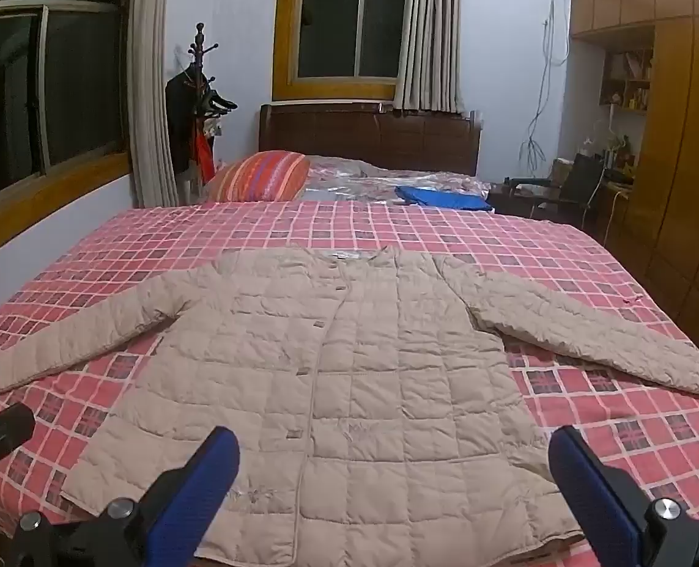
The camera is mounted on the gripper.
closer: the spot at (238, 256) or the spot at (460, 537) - the spot at (460, 537)
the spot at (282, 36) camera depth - 272.6 centimeters
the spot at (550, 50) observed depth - 234.3 centimeters
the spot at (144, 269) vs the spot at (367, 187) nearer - the spot at (144, 269)
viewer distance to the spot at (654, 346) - 45.5 centimeters
